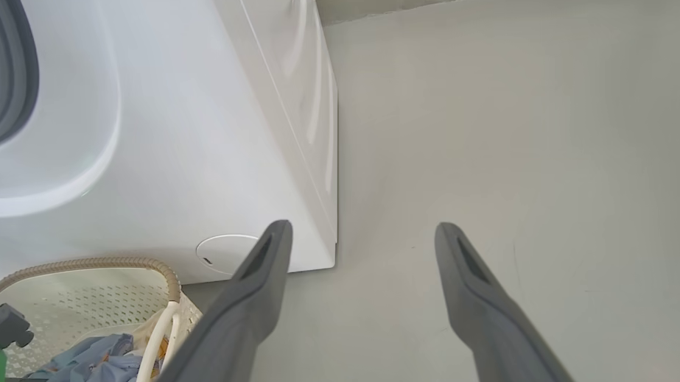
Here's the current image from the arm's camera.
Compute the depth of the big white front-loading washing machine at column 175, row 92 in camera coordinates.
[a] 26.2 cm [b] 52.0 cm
[a] 26.2 cm
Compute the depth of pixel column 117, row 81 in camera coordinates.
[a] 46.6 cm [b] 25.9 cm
[b] 25.9 cm
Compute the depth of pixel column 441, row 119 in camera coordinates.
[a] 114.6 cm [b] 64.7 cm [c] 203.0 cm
[b] 64.7 cm
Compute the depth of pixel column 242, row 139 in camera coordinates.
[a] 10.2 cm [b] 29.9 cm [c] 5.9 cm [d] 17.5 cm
[b] 29.9 cm
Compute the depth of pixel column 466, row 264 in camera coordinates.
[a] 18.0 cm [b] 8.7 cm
[b] 8.7 cm
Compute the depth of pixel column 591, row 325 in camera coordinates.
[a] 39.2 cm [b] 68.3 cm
[a] 39.2 cm
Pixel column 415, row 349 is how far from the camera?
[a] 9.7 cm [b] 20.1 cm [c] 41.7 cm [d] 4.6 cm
[c] 41.7 cm
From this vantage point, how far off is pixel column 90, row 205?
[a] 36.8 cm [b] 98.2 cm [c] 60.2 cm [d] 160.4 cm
[a] 36.8 cm
